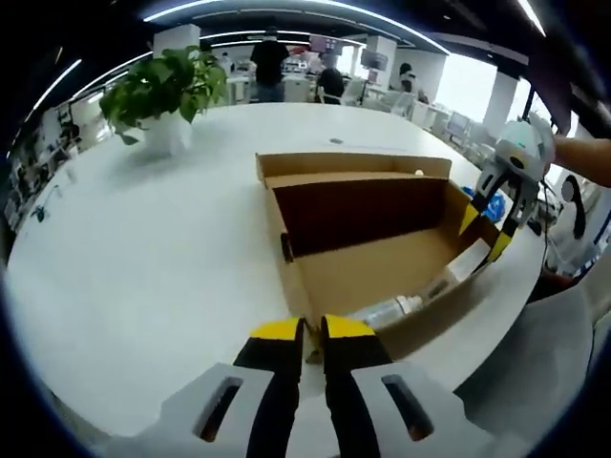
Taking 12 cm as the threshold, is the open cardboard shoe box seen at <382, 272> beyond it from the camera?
Yes.

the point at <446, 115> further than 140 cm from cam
Yes.

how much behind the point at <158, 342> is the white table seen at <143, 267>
Approximately 5.8 cm.

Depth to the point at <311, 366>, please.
Approximately 15.8 cm.

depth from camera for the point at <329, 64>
Approximately 251.0 cm.

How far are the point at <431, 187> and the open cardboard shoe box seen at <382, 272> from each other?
Approximately 15.9 cm.

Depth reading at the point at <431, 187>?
Approximately 27.5 cm.

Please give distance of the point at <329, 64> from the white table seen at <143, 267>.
Approximately 361.8 cm.

